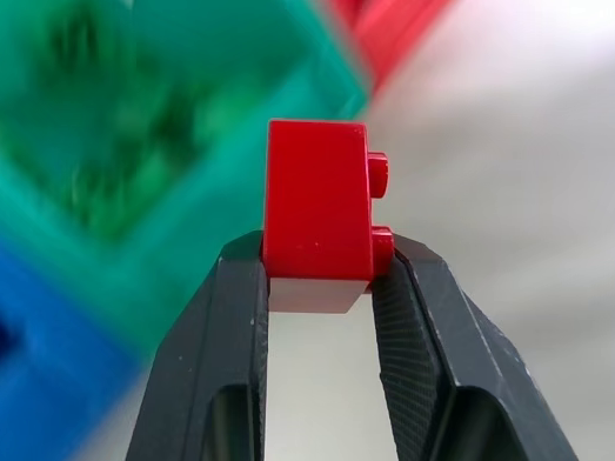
To pick up the red block near [325, 178], how wide is it across? Round it. Write numbers in words.
=> two centimetres
Please report the distance between the lens and the red block near [325, 178]. Round it. Write numbers in words.
=> nine centimetres
